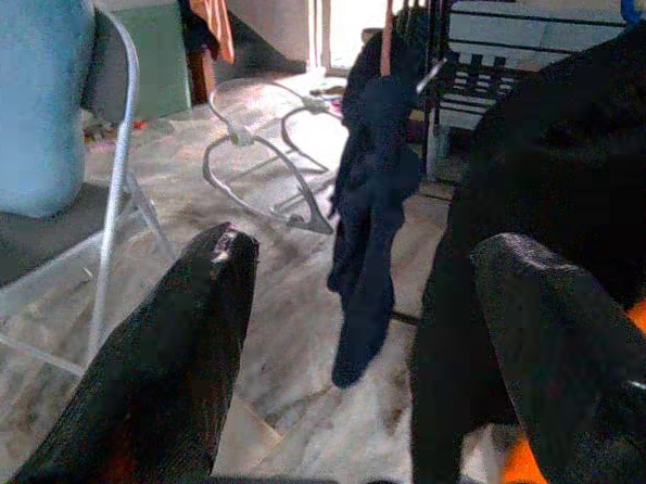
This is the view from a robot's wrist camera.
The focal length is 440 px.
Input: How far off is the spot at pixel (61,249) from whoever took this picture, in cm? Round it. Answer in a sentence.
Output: The spot at pixel (61,249) has a depth from the camera of 73 cm.
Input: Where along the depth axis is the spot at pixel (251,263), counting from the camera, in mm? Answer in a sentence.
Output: The range from the camera to the spot at pixel (251,263) is 97 mm.
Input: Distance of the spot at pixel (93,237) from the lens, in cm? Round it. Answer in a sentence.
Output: The spot at pixel (93,237) appears at a camera distance of 76 cm.
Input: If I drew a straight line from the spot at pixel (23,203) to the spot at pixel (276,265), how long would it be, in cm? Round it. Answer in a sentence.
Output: Measured point to point, the spot at pixel (23,203) and the spot at pixel (276,265) are 67 cm apart.
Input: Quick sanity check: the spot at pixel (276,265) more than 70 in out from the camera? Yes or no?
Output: No.
